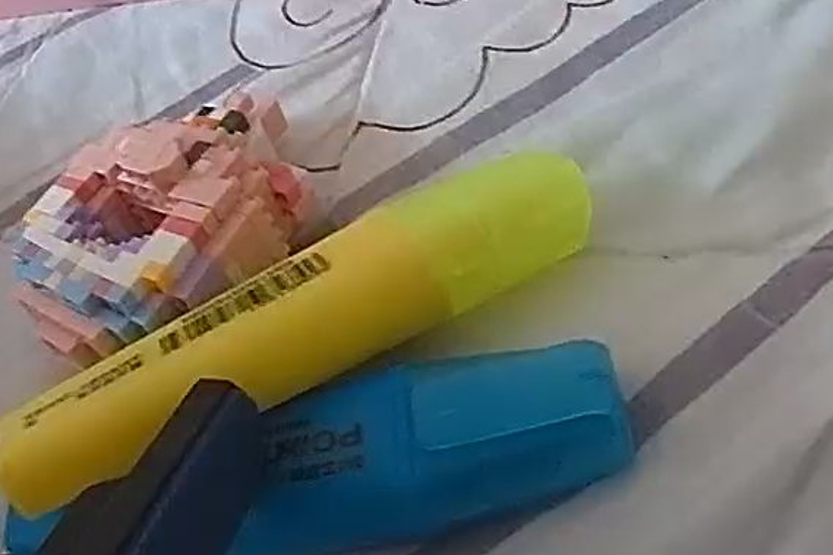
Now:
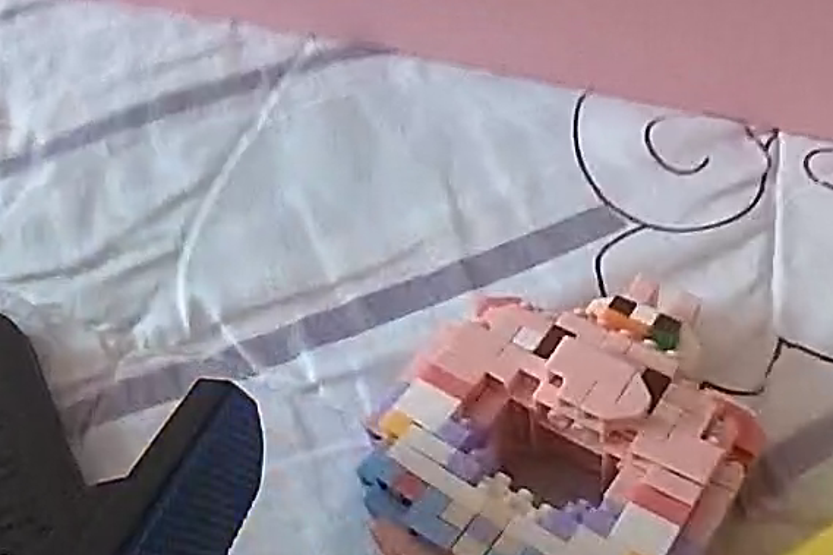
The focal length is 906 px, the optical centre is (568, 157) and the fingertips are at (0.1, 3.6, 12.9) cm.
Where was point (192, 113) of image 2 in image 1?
out of view
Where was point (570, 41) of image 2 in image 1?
out of view
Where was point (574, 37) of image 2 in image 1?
out of view
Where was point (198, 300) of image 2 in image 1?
out of view
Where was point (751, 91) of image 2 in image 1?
out of view
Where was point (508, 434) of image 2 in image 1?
[116, 216]
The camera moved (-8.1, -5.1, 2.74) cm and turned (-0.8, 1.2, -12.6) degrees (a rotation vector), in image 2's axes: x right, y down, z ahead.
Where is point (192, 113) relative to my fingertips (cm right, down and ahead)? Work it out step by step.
Match in image 1: out of view, so can't triangulate
Depth by eye ≈ 18.7 cm
Right of the camera ≈ -8.3 cm
Down from the camera ≈ -1.0 cm
Offset = (right, down, depth) − fingertips = (-8.3, -1.0, 18.7) − (0.1, 3.6, 12.9) = (-8.4, -4.6, 5.8) cm
Between the fingers? no
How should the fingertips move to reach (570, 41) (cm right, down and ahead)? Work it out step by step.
Match in image 1: out of view, so can't triangulate
Depth by eye ≈ 18.8 cm
Right of the camera = (x − centre x) × depth ÷ focal length = (570 − 568) × 18.8 ÷ 906 = 0.0 cm
Down from the camera = (y − centre y) × depth ÷ focal length = (41 − 157) × 18.8 ÷ 906 = -2.4 cm
Offset = (right, down, depth) − fingertips = (0.0, -2.4, 18.8) − (0.1, 3.6, 12.9) = (-0.1, -6.0, 5.9) cm
Between the fingers? no
